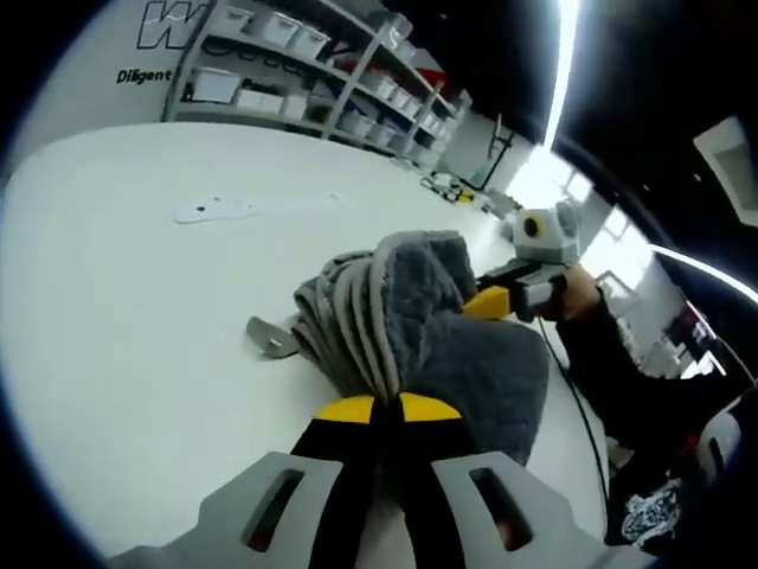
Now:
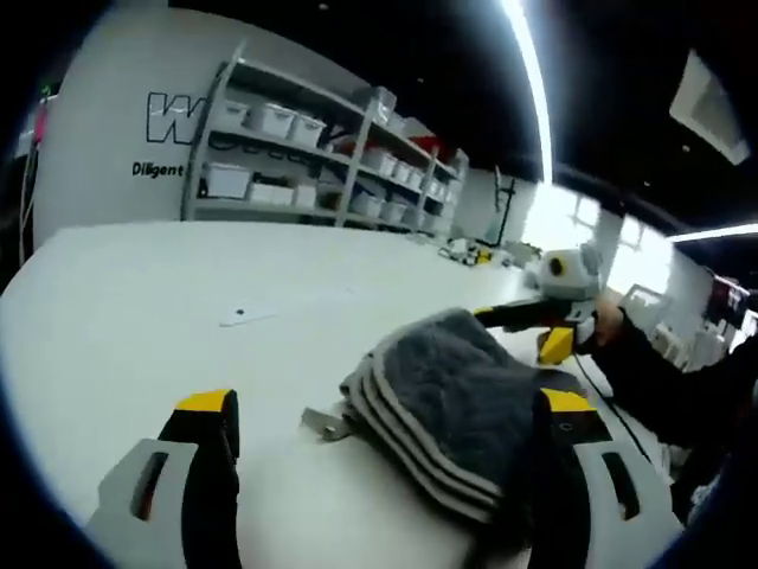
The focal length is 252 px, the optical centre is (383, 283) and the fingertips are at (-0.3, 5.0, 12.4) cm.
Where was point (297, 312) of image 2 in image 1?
[263, 214]
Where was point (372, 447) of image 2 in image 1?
[320, 371]
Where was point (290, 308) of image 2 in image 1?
[256, 209]
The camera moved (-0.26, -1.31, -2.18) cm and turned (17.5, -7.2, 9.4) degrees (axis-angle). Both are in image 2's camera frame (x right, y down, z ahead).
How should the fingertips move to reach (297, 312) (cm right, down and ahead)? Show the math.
Same point in image 1: (263, 214)
Lens distortion: too large to triangulate
Depth ≈ 31.2 cm
Right of the camera ≈ -11.1 cm
Down from the camera ≈ 3.7 cm
Offset = (right, down, depth) - fingertips = (-11.1, 3.7, 31.2) - (-0.3, 5.0, 12.4) = (-10.8, -1.3, 18.8) cm
Between the fingers? no
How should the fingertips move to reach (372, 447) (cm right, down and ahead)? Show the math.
Same point in image 1: (320, 371)
Lens distortion: too large to triangulate
Depth ≈ 15.3 cm
Right of the camera ≈ -0.8 cm
Down from the camera ≈ 11.7 cm
Offset = (right, down, depth) - fingertips = (-0.8, 11.7, 15.3) - (-0.3, 5.0, 12.4) = (-0.5, 6.7, 2.9) cm
Between the fingers? no
